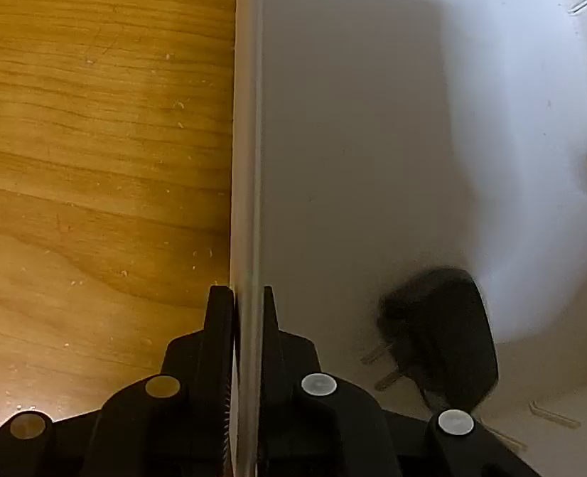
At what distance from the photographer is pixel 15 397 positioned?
0.137 meters

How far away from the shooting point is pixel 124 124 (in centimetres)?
15.6

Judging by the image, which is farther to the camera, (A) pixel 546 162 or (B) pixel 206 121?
(A) pixel 546 162

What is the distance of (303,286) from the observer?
166 mm

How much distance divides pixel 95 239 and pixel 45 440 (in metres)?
0.102

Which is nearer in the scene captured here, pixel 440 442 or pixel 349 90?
pixel 440 442

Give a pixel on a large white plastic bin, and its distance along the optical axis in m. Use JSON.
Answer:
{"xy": [451, 110], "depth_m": 0.192}

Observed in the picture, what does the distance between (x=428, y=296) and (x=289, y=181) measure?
70 millimetres

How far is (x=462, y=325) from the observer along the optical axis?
16.1 cm

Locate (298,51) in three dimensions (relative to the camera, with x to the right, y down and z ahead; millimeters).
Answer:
(3, -79, 174)

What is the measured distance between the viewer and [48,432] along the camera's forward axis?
63 millimetres

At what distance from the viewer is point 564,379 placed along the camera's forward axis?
20.2 cm

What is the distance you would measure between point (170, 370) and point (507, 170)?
0.184 m

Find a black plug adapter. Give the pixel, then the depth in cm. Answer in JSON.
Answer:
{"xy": [440, 339], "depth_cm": 15.7}

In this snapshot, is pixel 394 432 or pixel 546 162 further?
pixel 546 162

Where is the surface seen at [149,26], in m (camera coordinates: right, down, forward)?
(-0.060, -0.089, 0.161)

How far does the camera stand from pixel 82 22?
15.4cm

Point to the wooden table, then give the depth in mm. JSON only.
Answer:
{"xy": [24, 110], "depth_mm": 146}

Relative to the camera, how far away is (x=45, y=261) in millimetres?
145
